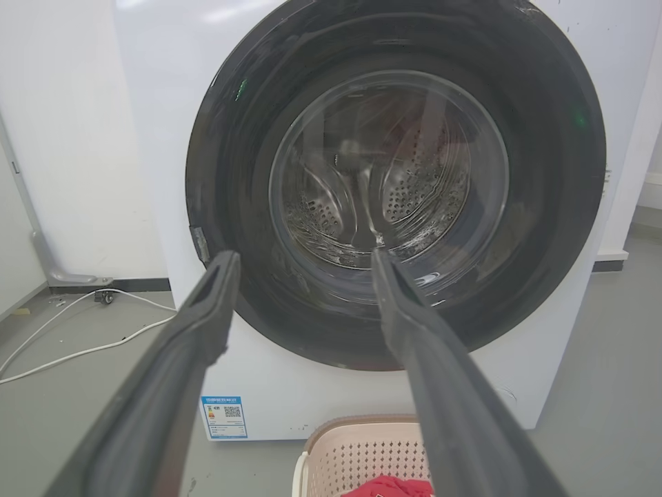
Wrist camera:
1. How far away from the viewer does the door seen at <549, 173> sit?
40.5 centimeters
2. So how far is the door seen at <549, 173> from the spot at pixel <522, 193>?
3.6 centimeters
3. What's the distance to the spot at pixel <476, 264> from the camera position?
47.5 centimeters
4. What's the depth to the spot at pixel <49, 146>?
92.3 centimeters
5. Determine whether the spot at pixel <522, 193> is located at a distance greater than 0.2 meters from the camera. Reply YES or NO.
YES
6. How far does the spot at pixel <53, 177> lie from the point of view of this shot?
96.4 centimeters
